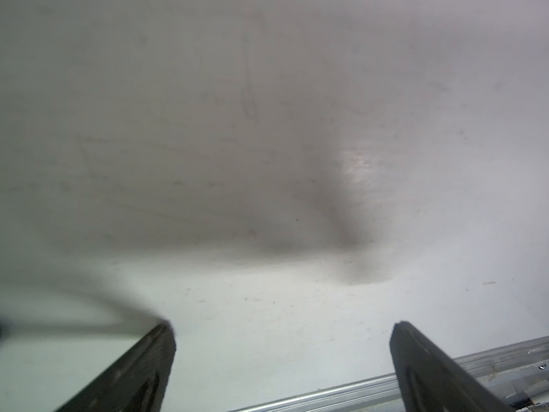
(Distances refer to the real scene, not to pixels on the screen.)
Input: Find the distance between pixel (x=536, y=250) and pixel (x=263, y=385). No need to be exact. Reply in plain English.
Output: Straight line: 176 mm.
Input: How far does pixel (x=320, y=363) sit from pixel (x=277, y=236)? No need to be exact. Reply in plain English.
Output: They're about 120 mm apart.
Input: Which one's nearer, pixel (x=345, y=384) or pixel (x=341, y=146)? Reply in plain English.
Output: Pixel (x=341, y=146) is the nearer one.
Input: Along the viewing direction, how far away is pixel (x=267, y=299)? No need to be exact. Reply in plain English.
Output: About 99 mm.
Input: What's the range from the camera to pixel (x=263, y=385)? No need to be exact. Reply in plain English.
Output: It's 156 mm away.
